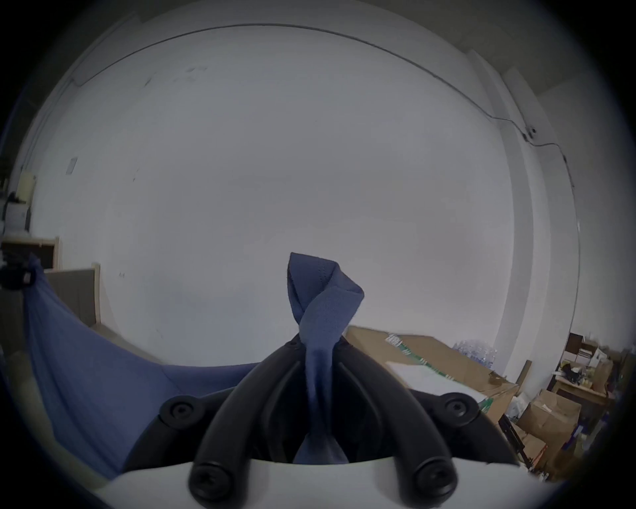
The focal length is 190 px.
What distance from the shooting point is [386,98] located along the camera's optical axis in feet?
2.941

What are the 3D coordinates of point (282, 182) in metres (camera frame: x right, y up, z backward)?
(-0.160, 0.326, -0.804)

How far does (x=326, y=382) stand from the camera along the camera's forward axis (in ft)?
0.266

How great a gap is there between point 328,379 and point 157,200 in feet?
3.557

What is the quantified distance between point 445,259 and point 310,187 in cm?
85.2

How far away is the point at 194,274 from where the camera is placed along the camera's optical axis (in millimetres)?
740

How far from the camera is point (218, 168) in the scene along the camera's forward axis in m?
0.757

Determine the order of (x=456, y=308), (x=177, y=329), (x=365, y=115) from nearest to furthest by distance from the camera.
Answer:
(x=177, y=329) → (x=365, y=115) → (x=456, y=308)

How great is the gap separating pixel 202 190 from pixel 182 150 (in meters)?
0.300

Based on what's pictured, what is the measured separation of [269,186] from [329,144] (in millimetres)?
369

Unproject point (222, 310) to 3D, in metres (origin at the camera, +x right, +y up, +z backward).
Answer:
(-0.429, -0.250, -0.759)

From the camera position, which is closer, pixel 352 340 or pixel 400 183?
pixel 352 340

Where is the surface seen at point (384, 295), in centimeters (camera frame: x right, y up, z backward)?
(32.4, -20.0, -87.2)

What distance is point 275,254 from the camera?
798mm

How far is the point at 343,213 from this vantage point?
0.844 m

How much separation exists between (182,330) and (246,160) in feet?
2.898

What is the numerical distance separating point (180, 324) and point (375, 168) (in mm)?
1252

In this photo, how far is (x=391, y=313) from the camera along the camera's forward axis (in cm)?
87.9

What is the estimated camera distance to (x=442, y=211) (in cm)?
93.7

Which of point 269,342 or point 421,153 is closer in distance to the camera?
point 269,342

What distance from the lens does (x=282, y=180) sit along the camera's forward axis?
80.3 cm

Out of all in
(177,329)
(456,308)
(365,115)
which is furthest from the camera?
(456,308)

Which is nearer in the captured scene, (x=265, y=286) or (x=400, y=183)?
(x=265, y=286)
